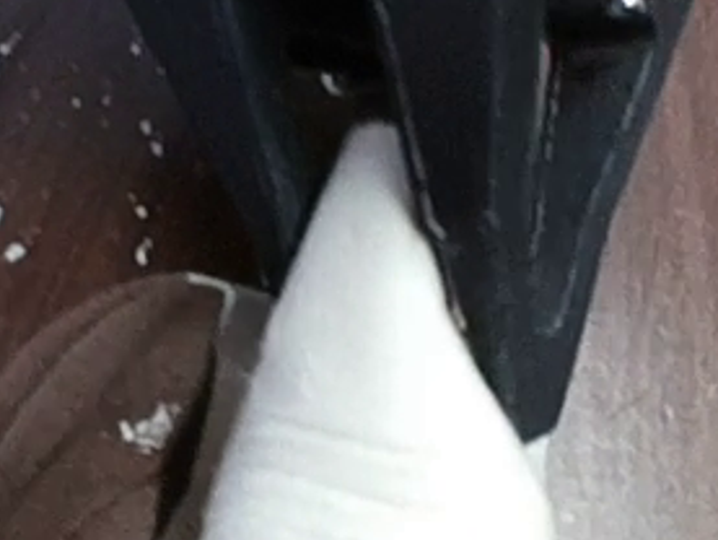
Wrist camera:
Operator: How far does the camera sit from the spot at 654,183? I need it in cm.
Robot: 18 cm.
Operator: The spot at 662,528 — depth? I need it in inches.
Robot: 6 in.
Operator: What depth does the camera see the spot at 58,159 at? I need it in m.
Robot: 0.16 m.
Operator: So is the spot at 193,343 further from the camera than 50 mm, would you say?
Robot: Yes.
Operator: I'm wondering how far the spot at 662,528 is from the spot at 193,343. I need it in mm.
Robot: 85 mm.
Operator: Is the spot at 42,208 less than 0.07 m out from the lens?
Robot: No.
